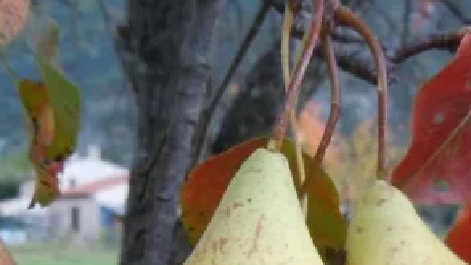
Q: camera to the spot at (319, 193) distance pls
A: 0.486 metres
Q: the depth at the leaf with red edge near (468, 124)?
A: 0.482 metres
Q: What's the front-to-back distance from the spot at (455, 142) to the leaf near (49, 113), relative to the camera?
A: 0.077 metres
